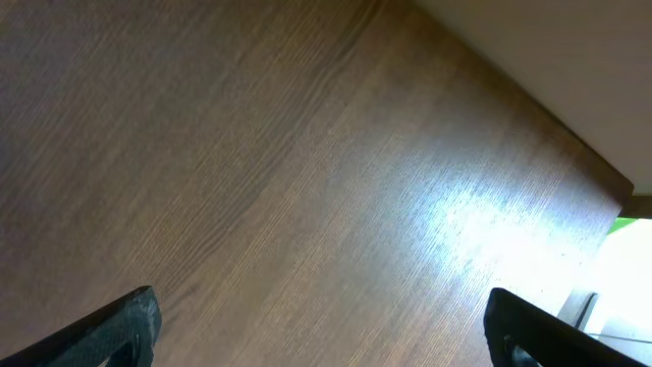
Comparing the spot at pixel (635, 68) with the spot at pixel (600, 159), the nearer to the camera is the spot at pixel (635, 68).
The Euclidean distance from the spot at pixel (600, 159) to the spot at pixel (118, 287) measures 560 mm.
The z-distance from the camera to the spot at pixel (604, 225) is 405 mm.
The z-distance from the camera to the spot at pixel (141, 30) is 313 mm.
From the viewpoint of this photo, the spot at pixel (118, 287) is 319 mm away.
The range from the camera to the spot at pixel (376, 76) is 352 mm.
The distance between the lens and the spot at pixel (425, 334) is 372 mm.
